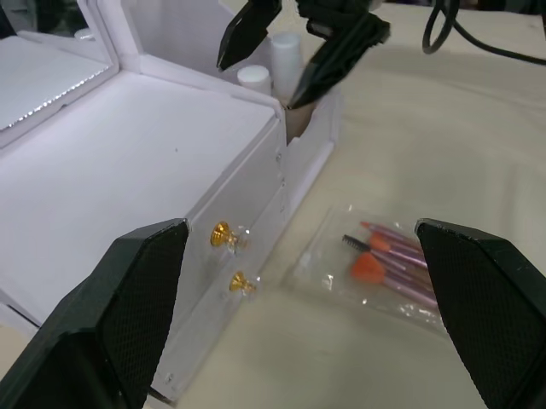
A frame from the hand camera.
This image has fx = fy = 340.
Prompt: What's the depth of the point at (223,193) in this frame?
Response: Somewhere near 16.9 centimeters.

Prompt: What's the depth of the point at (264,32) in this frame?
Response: Somewhere near 26.4 centimeters.

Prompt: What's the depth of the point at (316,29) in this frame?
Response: Somewhere near 24.5 centimeters.

